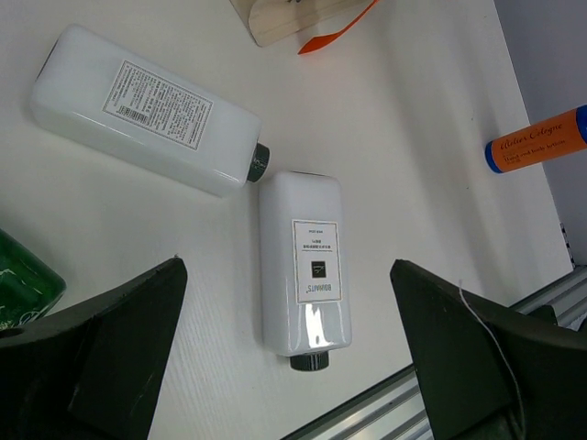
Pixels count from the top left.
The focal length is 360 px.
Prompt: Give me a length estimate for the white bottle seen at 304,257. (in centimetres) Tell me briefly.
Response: Around 17.6 cm, longest side.

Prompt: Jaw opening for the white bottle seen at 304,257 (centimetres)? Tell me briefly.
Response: Maybe 7.8 cm.

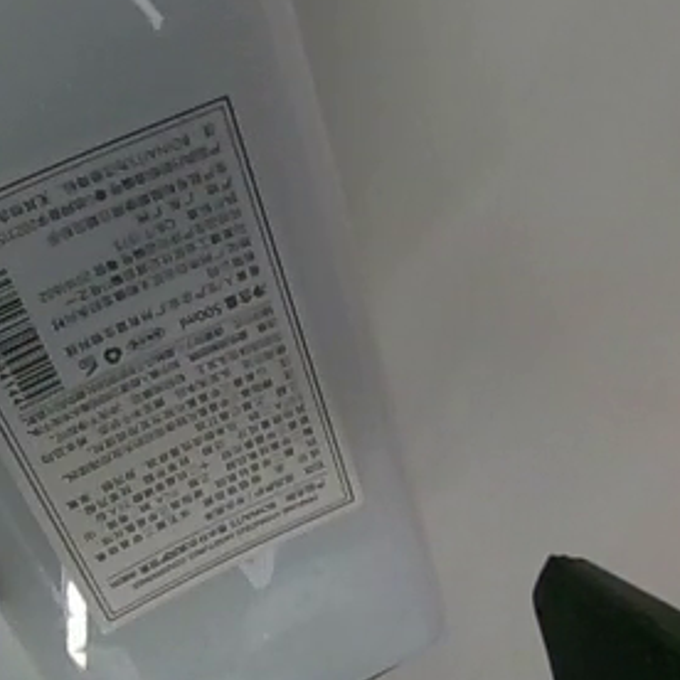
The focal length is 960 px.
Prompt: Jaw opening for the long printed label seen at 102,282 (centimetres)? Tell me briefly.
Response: Maybe 4.7 cm.

